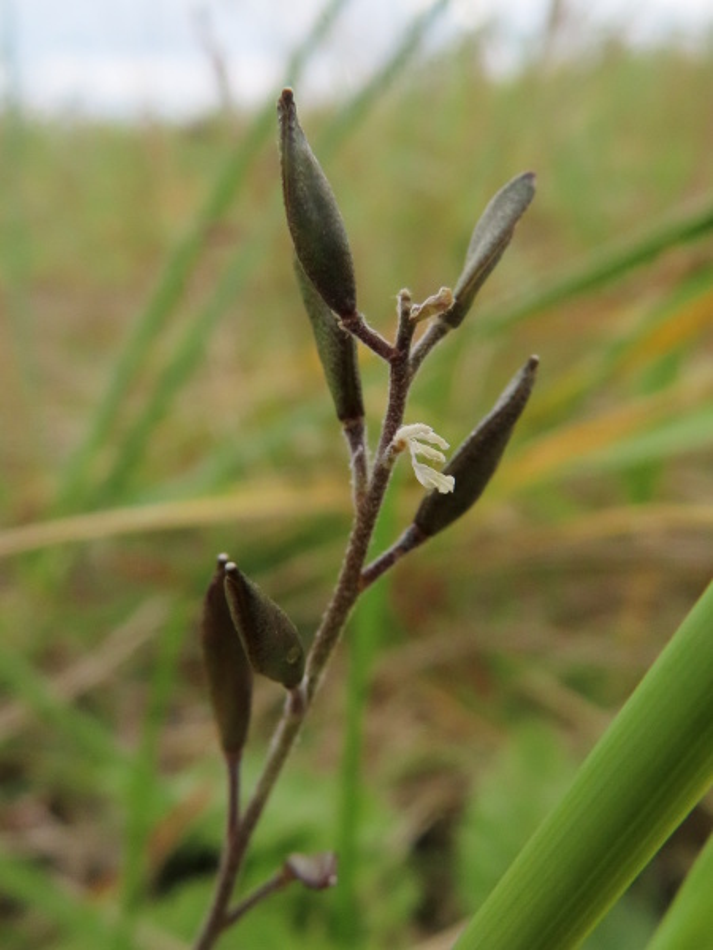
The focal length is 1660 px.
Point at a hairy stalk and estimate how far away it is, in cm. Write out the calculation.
Location: (328, 624)
Edge pixels: (209, 947), (409, 296)
Apparent span = √((409 - 209)² + (947 - 296)²) = 681 px
Real span ≈ 2.6 cm
Depth = focal length · real span / apparent span = 1660 · 2.6 / 681 = 6.3 cm
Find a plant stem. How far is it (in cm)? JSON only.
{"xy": [233, 792], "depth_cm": 7.1}
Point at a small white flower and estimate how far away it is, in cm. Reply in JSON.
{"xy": [427, 452], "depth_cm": 5.7}
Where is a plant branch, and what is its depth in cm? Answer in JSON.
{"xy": [357, 458], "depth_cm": 6.1}
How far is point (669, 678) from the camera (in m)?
0.054
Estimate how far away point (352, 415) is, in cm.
6.1
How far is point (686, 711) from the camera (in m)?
0.053
